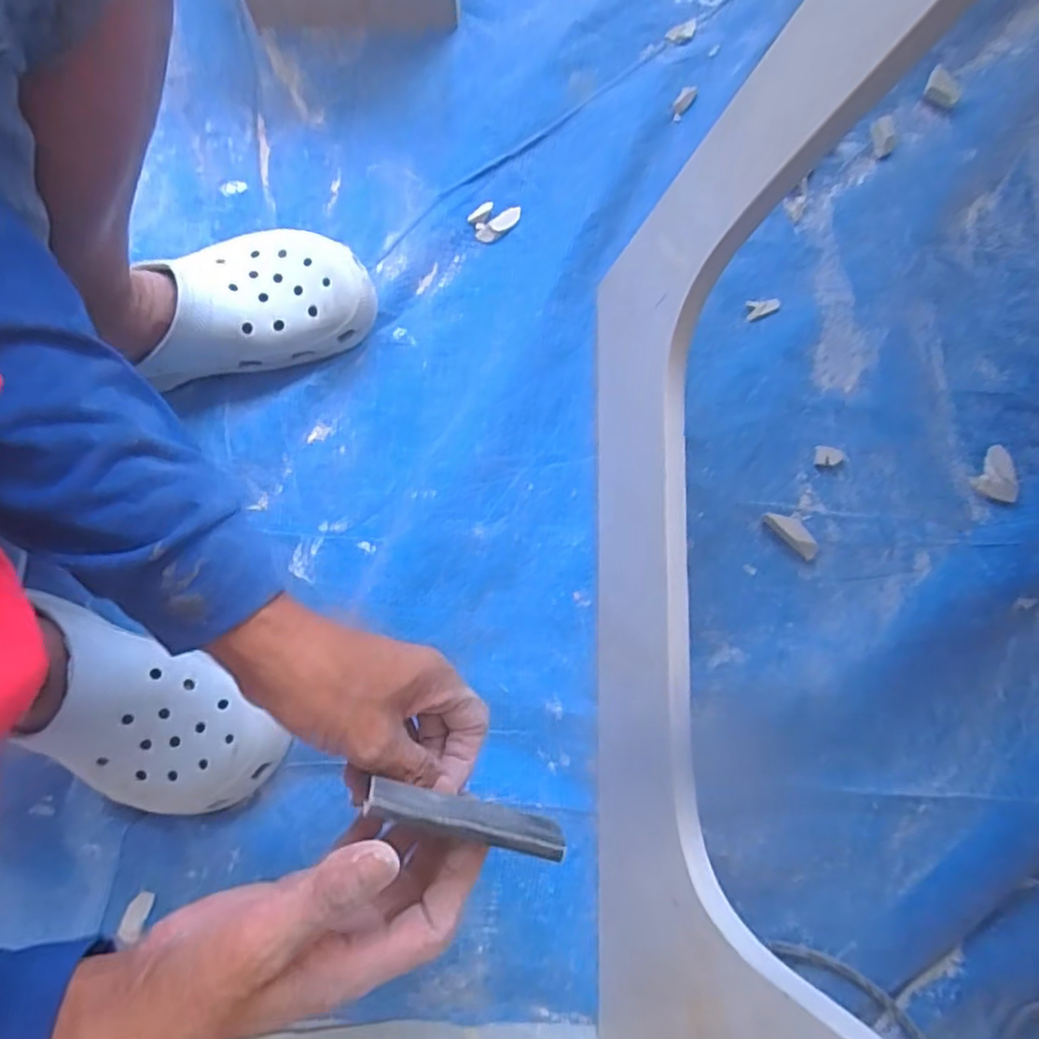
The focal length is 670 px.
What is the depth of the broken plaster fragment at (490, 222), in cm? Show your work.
Edge pixels: (467, 219), (520, 219)
Real size ≈ 4.8 cm
Size in pixels = 520 - 467 = 53 px
Depth = focal length × real size / size in pixels = 670 × 4.8 / 53 = 60.7 cm
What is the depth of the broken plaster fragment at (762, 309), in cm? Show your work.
Edge pixels: (746, 312), (780, 308)
Real size ≈ 3.1 cm
Size in pixels = √((780 - 746)² + (312 - 308)²) = 34 px
Depth = focal length × real size / size in pixels = 670 × 3.1 / 34 = 61.1 cm
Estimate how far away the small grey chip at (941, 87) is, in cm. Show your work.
Edge pixels: (948, 70), (926, 102)
Real size ≈ 3.7 cm
Size in pixels = √((948 - 926)² + (102 - 70)²) = 39 px
Depth = focal length × real size / size in pixels = 670 × 3.7 / 39 = 63.6 cm
